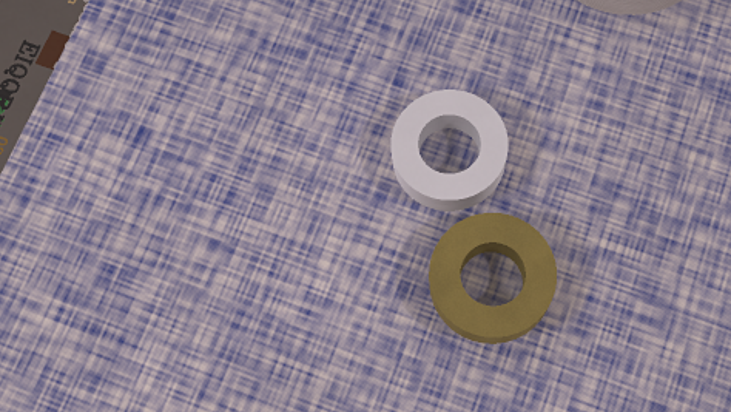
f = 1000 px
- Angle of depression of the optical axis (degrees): 72
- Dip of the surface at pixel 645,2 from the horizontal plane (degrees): 90
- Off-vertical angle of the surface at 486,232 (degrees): 90
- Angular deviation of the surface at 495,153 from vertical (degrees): 90
